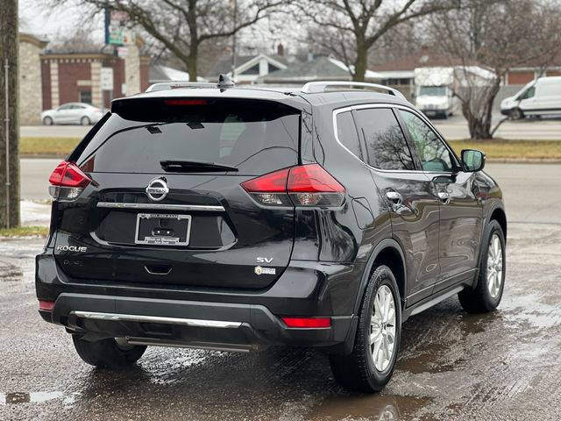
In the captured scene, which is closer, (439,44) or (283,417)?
(283,417)

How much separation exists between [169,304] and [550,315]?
3.73m

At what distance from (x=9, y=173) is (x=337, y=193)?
25.7 ft

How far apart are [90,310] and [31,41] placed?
62.8 meters

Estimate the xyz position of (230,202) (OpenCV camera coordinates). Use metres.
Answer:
(-0.25, -0.04, 4.80)

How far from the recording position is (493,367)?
5.90 m

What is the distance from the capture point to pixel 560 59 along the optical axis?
130 ft

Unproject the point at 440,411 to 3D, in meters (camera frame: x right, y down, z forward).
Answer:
(0.84, 1.06, 4.98)

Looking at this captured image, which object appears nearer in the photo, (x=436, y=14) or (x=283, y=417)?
(x=283, y=417)

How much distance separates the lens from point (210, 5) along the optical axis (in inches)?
1350

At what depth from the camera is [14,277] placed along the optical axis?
912 cm

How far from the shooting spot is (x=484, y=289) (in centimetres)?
732

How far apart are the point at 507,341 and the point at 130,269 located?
9.67 ft

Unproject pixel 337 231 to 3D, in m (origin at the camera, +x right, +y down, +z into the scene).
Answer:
(0.29, 0.11, 4.85)

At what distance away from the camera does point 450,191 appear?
6.54 m

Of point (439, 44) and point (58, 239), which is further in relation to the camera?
point (439, 44)

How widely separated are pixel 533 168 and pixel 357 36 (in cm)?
1477

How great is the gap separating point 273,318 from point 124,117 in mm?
1485

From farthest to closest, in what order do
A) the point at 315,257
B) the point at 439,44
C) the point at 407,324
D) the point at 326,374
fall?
the point at 439,44 → the point at 407,324 → the point at 326,374 → the point at 315,257

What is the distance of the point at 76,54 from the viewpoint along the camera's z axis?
214 ft

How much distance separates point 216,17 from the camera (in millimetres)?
34875

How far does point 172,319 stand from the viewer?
478 cm

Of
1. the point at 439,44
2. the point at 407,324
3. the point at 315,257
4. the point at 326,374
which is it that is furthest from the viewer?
the point at 439,44
